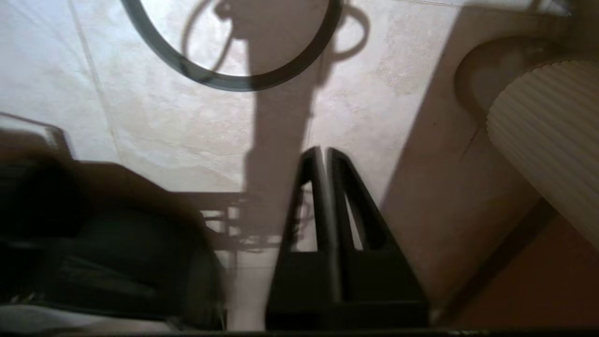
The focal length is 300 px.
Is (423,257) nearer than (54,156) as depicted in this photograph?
No

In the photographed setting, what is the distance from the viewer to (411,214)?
68.5cm

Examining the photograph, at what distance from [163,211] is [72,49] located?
1.020ft

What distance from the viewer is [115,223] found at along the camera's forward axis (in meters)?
0.458

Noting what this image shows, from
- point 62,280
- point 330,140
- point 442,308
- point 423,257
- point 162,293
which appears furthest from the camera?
point 442,308

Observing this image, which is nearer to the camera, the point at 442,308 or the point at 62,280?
the point at 62,280

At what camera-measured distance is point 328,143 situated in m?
0.528

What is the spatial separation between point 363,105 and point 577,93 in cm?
25.8

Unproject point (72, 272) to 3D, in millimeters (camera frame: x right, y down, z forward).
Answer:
(-252, 114, 330)

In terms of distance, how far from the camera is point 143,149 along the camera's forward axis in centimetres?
48.7

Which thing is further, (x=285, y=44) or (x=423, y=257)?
(x=423, y=257)

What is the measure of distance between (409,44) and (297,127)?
207mm

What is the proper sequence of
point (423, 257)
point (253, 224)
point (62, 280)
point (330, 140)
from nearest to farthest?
point (62, 280), point (330, 140), point (253, 224), point (423, 257)

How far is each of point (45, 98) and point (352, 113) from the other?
44.7cm

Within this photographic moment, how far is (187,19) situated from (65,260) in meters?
0.317

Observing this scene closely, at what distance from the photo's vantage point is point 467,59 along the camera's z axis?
44.6cm

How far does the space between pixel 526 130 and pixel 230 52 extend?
38.1cm

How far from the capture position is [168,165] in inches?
20.21

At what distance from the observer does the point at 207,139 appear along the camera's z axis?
491mm

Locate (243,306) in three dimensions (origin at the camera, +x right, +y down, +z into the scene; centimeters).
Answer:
(-16.3, 39.1, 85.8)

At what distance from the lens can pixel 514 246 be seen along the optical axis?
2.500 feet

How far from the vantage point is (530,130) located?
0.341 metres

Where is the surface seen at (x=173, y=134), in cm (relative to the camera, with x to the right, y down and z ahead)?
(-20.1, -5.7, 47.5)
